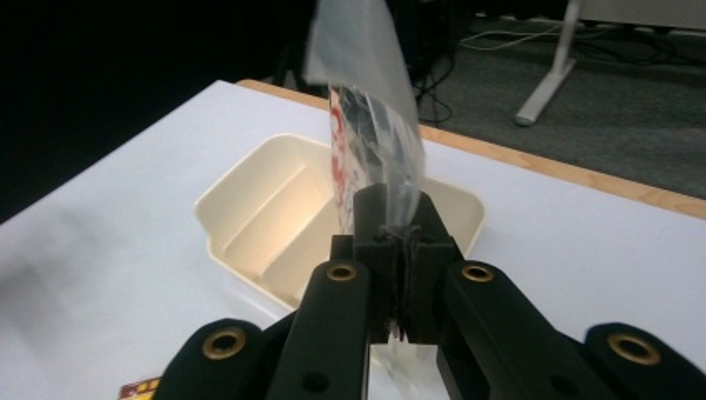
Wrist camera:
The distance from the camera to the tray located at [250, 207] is 37.9 centimeters.
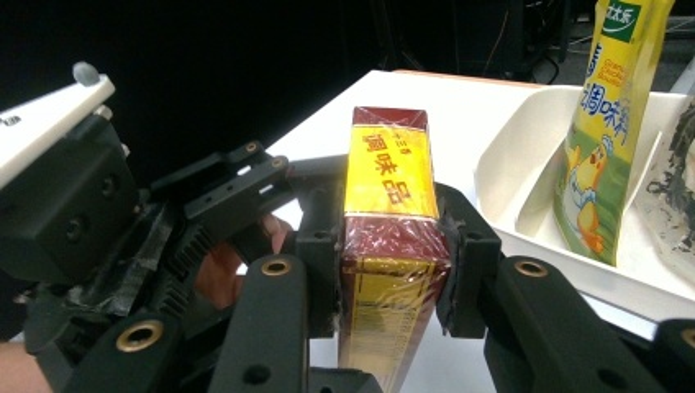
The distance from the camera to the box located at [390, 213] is 8.8 centimeters.
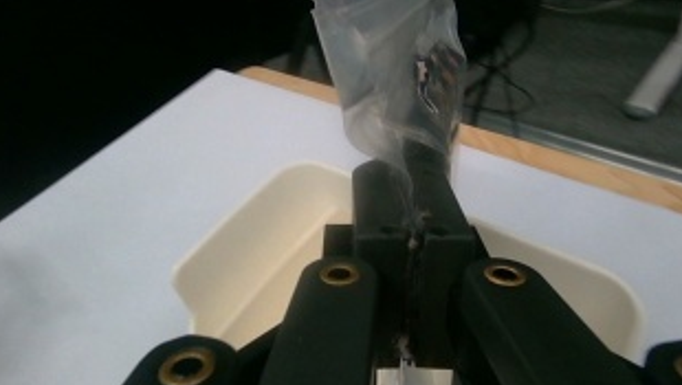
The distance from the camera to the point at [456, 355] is 7.9 centimeters.
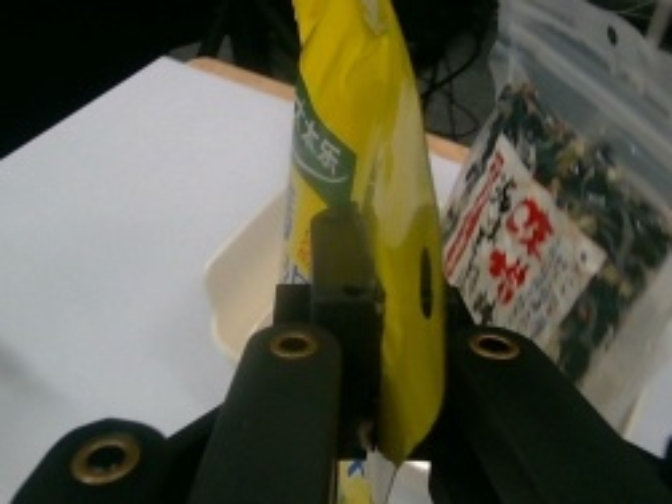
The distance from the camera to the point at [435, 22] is 166.9 centimeters.
